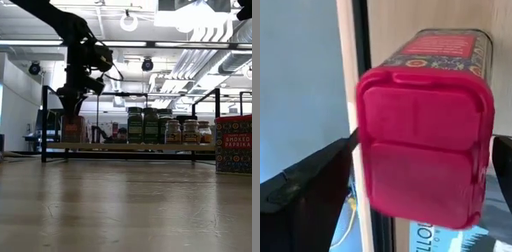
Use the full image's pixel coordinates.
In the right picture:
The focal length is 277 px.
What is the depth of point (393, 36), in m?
0.161
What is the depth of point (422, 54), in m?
0.107
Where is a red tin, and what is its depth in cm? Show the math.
Position in the image: (423, 116)
Edges: (359, 129), (492, 129)
Size in pixels = 492 - 359 = 133 px
Actual size ~ 4.4 cm
Distance = focal length * actual size / size in pixels = 277 * 4.4 / 133 = 9.2 cm
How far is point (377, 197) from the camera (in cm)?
10.4
